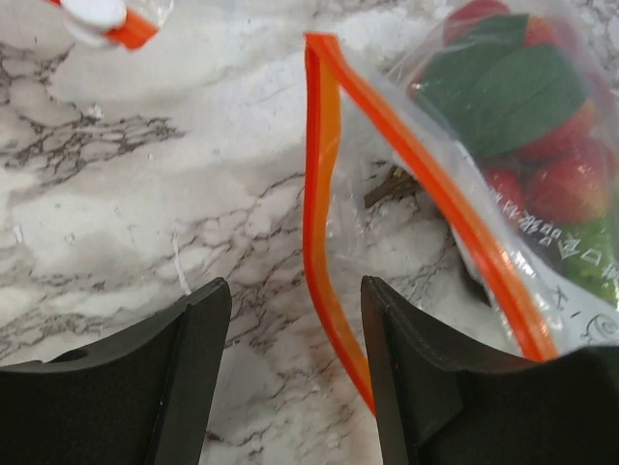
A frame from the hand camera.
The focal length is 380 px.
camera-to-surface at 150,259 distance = 161 millimeters
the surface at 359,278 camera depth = 204 millimeters
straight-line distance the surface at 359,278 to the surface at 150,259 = 104 millimeters
